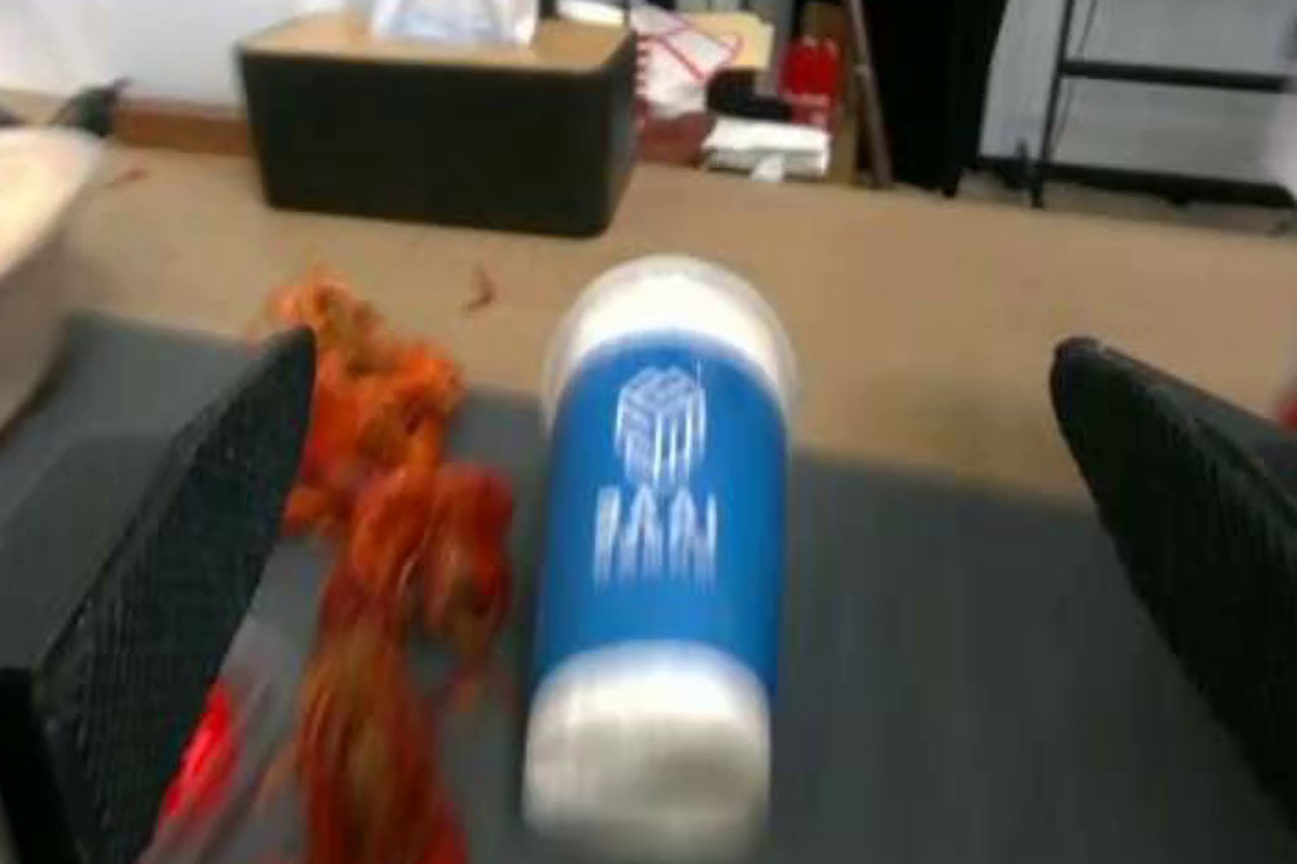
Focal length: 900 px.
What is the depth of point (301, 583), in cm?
31.6
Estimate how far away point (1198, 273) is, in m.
0.498
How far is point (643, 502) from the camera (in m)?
0.252
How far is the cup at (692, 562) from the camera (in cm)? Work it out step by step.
True size ~ 7.1 cm
Opposite edges: (540, 553), (783, 568)
Size in the image = sqrt((783 - 540)**2 + (568 - 553)**2) = 243 px
Distance from the camera = focal length * true size / size in the image = 900 * 7.1 / 243 = 26.3 cm
